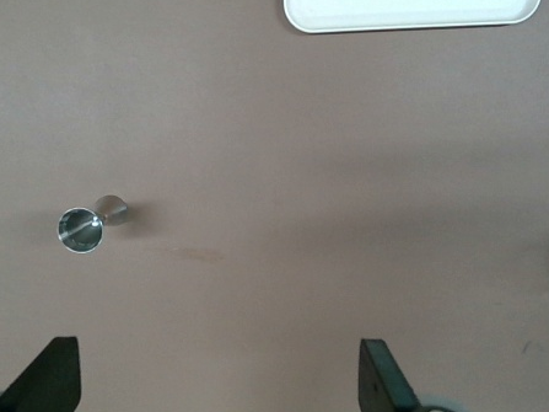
Prompt: I want to know how far the surface at (220, 122) is from the camera.
1: 47.3 inches
2: 23.0 inches
3: 33.0 inches
Response: 2

Prompt: I want to know how far the surface at (127, 7) is from the camera.
1: 15.3 inches
2: 21.8 inches
Response: 2

Prompt: I want to know how far the surface at (452, 389) is from the camera.
1: 44.8 inches
2: 26.3 inches
Response: 2

